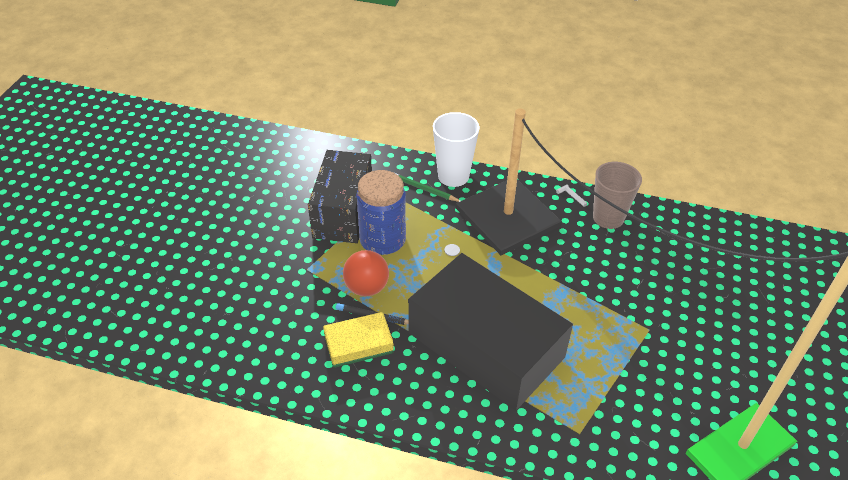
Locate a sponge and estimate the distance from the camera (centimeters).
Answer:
[358,339], 109.4 centimeters

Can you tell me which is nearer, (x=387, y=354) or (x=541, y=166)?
(x=387, y=354)

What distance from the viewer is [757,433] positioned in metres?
1.015

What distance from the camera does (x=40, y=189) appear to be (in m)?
1.328

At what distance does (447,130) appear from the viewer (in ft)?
4.347

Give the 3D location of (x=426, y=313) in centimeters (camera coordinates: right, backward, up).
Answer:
(0.3, -106.6, -9.7)

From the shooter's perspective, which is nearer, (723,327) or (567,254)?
(723,327)

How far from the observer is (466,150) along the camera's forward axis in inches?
50.37

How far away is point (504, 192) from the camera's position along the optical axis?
4.308ft

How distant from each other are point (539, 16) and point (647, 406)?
6.951 ft

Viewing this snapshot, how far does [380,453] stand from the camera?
1.716 meters

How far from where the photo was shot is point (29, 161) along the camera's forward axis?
1.376 metres

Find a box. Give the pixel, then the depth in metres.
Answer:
(489, 329), 1.043 metres

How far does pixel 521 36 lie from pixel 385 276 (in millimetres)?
1877

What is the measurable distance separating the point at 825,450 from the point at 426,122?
1673 millimetres

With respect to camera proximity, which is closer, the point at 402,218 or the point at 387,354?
the point at 387,354

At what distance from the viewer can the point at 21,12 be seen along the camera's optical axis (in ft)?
9.484

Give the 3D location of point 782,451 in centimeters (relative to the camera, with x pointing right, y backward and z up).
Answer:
(44.5, -100.0, -26.3)

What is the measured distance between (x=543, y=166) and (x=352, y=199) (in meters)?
1.239
